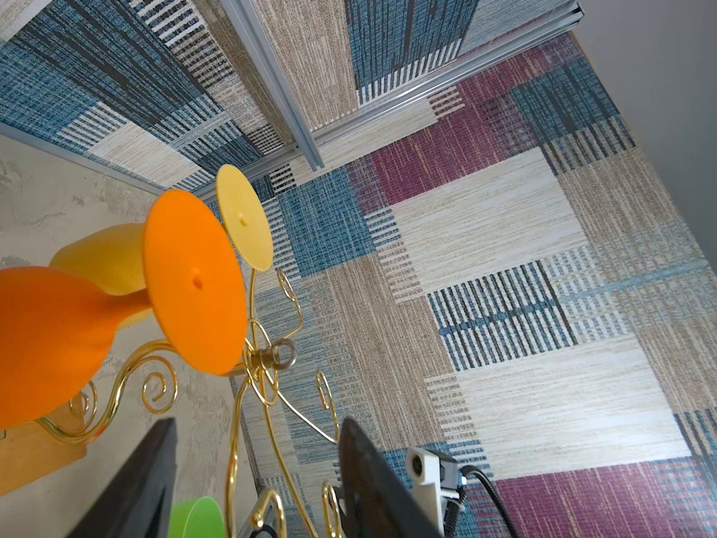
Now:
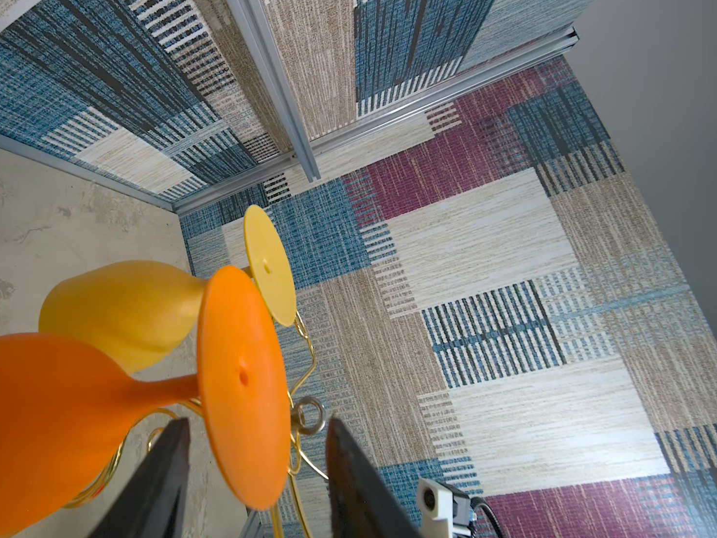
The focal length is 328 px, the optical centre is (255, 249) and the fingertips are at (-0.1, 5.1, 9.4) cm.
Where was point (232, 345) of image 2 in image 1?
[184, 257]
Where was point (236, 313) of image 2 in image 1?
[188, 231]
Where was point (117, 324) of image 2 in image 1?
[110, 272]
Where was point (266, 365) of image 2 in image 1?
[222, 275]
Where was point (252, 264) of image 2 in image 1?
[224, 214]
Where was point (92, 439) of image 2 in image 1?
[76, 342]
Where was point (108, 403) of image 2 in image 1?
[89, 313]
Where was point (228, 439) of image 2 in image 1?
[181, 329]
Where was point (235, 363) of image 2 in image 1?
[188, 271]
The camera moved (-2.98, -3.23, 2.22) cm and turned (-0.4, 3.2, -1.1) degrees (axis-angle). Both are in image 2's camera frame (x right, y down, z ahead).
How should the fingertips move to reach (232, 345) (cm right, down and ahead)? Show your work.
Match in image 1: (184, 257)
Lens distortion: small
Without the rotation = (184, 257) rotated by (0.4, -3.2, 1.1) degrees = (164, 253)
Shift in y = 253 - 345 = -92 px
Pixels from centre = 253 - 249 = 4 px
Depth = (focal length · move down - pixels from centre · move ahead) / shift = (328 · (-3.23) - 4 · 2.22) / (-92) = (-1059.44 - 8.88) / (-92) = -1068.32 / (-92) = 11.6 cm
Right of the camera ≈ -0.8 cm
Down from the camera ≈ 3.2 cm
Offset = (right, down, depth) - fingertips = (-0.8, 3.2, 11.6) - (-0.1, 5.1, 9.4) = (-0.7, -1.9, 2.2) cm
Is that point where the fingertips would close? no
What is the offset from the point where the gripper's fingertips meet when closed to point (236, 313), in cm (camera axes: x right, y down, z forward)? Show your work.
Match in image 1: (188, 231)
Lens distortion: small
Without the rotation = (188, 231) rotated by (0.4, -3.2, 1.1) degrees = (169, 227)
Shift in y = 227 - 313 = -86 px
Pixels from centre = 227 - 249 = -22 px
Depth = (focal length · move down - pixels from centre · move ahead) / shift = (328 · (-3.23) - (-22) · 2.22) / (-86) = (-1059.44 - (-48.84)) / (-86) = -1010.6 / (-86) = 11.8 cm
Right of the camera = (x - centre x) · depth / focal length = (236 - 255) · 11.8 / 328 = -0.7 cm
Down from the camera = (y - centre y) · depth / focal length = (313 - 249) · 11.8 / 328 = 2.3 cm
Offset = (right, down, depth) - fingertips = (-0.7, 2.3, 11.8) - (-0.1, 5.1, 9.4) = (-0.6, -2.8, 2.4) cm
Is that point where the fingertips would close? no
